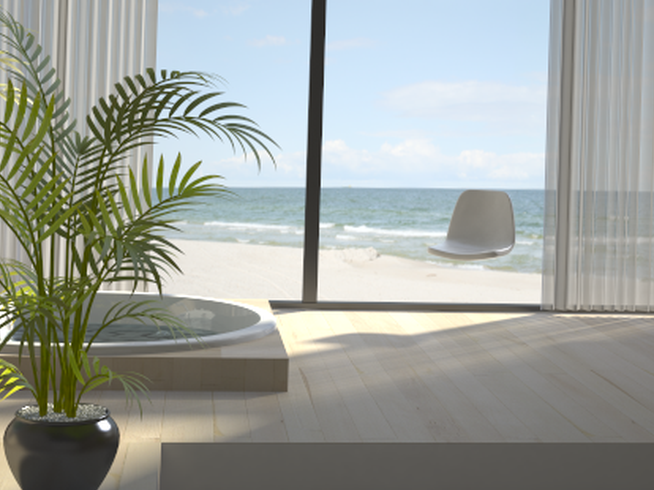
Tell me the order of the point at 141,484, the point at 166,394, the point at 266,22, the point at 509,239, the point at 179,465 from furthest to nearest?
the point at 266,22 > the point at 509,239 > the point at 166,394 > the point at 179,465 > the point at 141,484

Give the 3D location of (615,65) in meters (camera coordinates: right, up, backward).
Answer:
(1.56, 0.96, -7.44)

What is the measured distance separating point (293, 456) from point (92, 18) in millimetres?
3363

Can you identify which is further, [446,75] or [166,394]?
[446,75]

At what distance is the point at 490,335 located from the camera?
6.78m

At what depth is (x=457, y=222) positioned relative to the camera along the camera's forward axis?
7.27m

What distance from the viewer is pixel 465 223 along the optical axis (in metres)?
7.26

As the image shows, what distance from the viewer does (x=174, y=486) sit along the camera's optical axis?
14.8ft

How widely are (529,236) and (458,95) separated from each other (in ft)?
6.55

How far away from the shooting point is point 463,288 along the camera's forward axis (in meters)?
17.9

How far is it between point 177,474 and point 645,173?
388 centimetres

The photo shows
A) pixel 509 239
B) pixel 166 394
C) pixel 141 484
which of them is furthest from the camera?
pixel 509 239

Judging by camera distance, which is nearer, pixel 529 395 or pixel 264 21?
pixel 529 395

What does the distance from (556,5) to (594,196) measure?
1.05 m

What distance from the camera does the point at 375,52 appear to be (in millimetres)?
17634

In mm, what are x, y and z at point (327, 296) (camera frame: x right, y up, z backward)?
(16, -638, -17911)

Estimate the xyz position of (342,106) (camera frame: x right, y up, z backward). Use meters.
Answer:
(0.19, 1.76, -17.69)

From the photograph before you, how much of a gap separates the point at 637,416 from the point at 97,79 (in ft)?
11.4

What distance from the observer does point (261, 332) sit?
578 centimetres

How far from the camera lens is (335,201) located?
1780 cm

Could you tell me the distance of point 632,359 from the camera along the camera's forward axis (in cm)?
622

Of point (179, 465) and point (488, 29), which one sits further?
point (488, 29)

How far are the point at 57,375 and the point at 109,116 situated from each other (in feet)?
5.68
